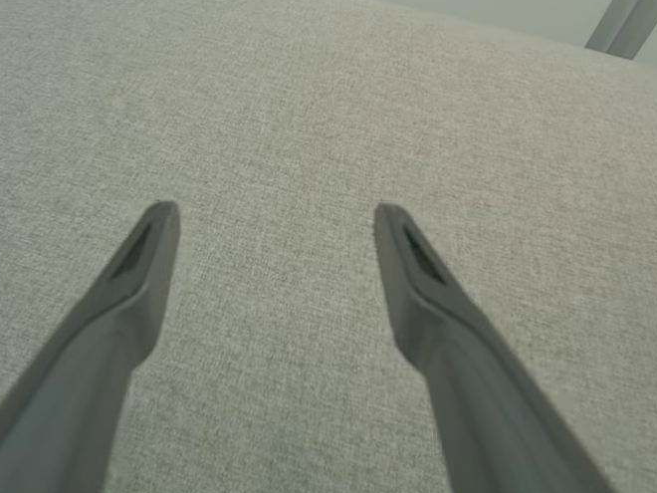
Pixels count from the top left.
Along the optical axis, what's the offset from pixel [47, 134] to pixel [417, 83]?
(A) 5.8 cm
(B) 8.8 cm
(B) 8.8 cm
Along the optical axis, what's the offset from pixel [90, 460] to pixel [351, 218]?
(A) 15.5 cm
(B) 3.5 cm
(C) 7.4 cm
(A) 15.5 cm
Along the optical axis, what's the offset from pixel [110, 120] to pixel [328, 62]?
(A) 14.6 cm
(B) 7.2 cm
(B) 7.2 cm
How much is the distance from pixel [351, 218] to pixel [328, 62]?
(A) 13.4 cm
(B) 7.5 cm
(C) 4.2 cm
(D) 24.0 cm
(A) 13.4 cm
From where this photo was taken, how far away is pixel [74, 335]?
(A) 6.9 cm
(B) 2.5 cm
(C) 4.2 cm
(A) 6.9 cm
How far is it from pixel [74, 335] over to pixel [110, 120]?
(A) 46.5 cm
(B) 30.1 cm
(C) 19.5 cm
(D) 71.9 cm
(C) 19.5 cm
